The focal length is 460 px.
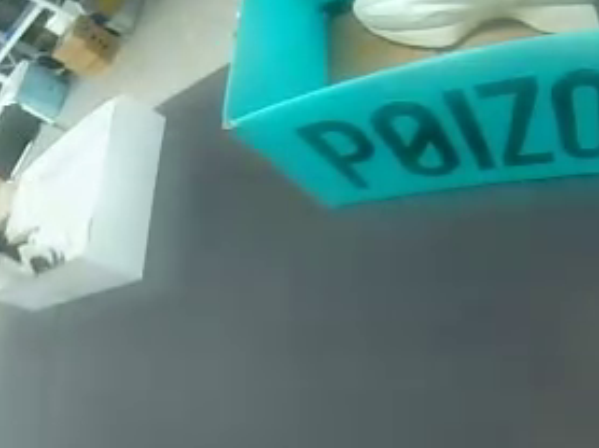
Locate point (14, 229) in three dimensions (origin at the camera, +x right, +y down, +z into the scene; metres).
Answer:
(-0.565, -0.012, 0.787)

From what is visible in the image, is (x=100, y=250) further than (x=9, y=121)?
No

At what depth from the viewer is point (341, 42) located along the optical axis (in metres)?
0.543

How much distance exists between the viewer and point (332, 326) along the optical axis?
1.370ft

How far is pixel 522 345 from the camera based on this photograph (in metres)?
0.317

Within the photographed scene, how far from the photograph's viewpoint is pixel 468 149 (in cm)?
34.2

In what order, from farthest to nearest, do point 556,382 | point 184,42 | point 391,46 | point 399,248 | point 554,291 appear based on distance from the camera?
point 184,42 > point 391,46 > point 399,248 > point 554,291 > point 556,382

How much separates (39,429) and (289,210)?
59.8cm

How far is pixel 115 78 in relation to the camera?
9.471 feet

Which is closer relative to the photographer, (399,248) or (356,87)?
(356,87)

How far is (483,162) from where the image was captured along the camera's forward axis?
354 mm

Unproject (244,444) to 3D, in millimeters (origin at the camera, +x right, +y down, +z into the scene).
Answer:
(-51, 221, 416)

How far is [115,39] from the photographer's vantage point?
3098 millimetres

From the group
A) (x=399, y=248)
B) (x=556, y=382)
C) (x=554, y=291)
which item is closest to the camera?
(x=556, y=382)

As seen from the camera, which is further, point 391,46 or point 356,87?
point 391,46

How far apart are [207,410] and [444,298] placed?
0.922 ft

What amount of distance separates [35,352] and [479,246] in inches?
31.22

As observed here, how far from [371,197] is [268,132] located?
13.1cm

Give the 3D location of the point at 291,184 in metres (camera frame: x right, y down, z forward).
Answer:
(-0.008, -0.045, 0.515)

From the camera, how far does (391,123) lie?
1.081ft

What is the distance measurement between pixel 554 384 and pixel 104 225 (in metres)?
0.552

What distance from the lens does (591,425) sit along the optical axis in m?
0.261

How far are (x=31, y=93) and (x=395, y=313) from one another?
12.421 ft
